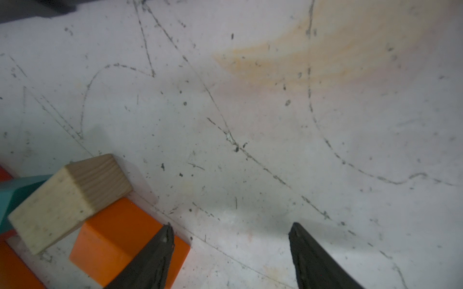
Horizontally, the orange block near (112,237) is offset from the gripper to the left.
